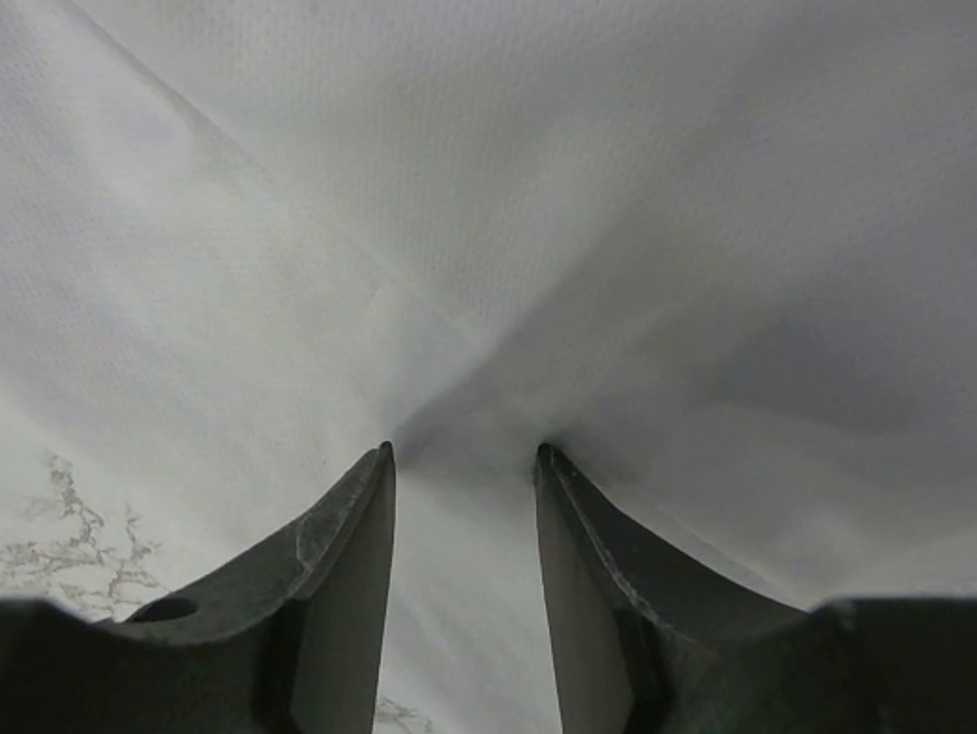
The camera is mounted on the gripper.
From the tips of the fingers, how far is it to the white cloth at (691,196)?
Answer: 7.0 centimeters
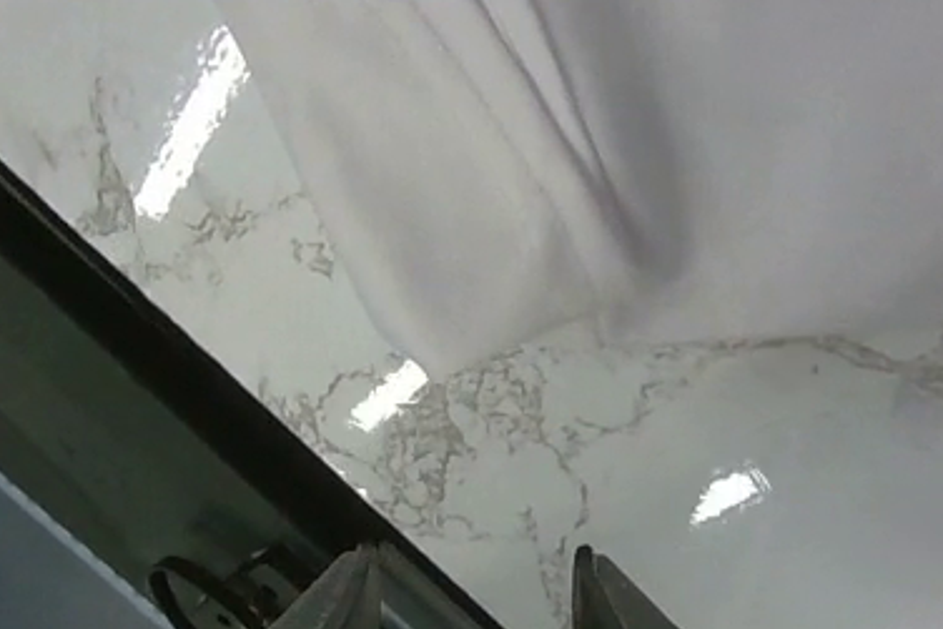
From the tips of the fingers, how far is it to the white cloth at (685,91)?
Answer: 9.1 centimeters
